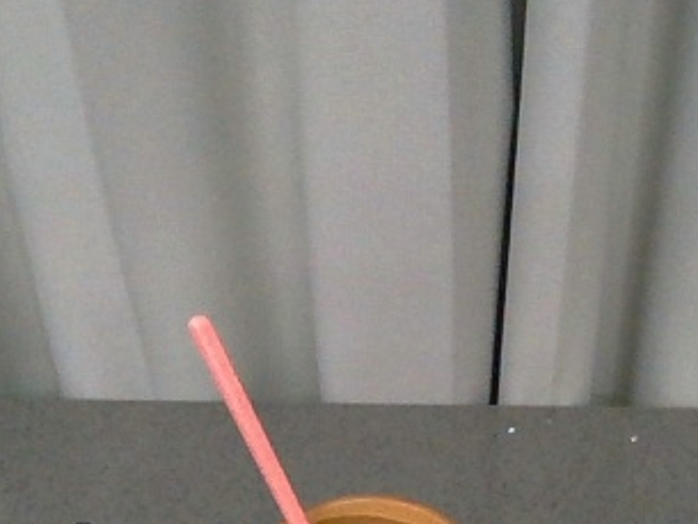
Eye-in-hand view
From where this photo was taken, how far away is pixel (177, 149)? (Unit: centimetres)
Roughly 57.8 centimetres.

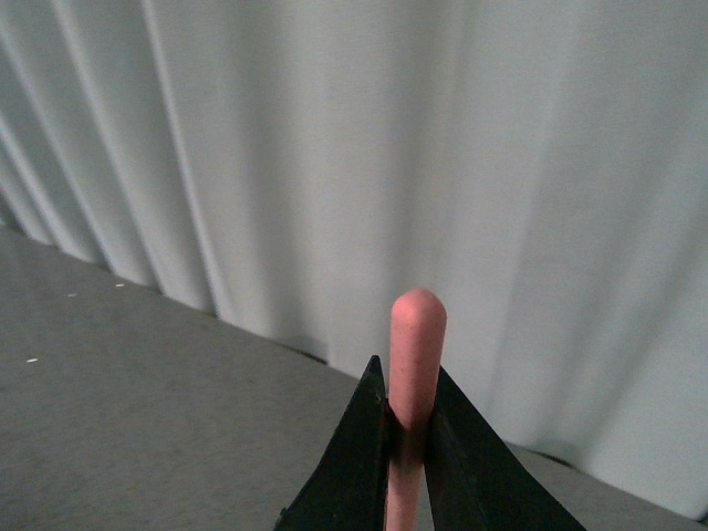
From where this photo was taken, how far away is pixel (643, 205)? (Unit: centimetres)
Roughly 32.7 centimetres.

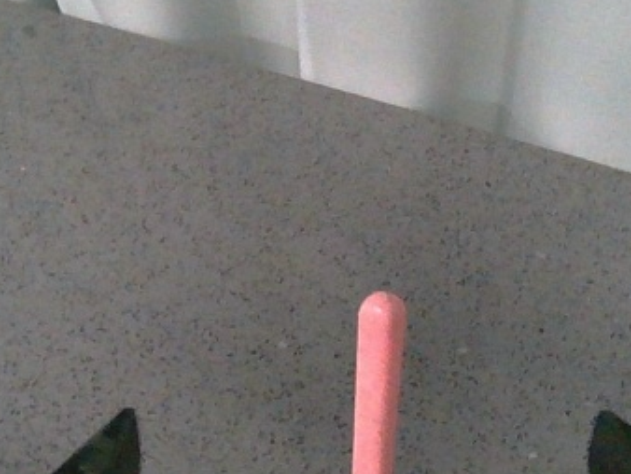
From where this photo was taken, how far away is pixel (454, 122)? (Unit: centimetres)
Roughly 44.4 centimetres.

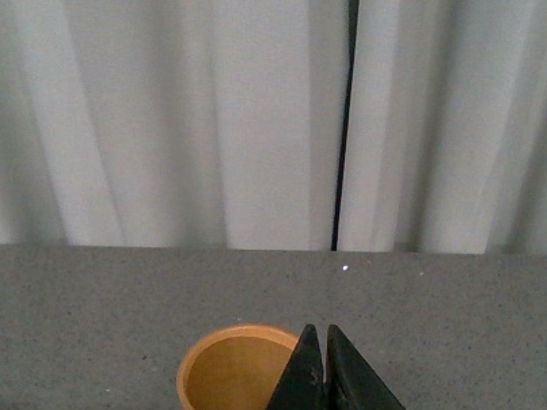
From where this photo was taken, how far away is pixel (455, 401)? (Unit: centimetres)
Roughly 43.1 centimetres.

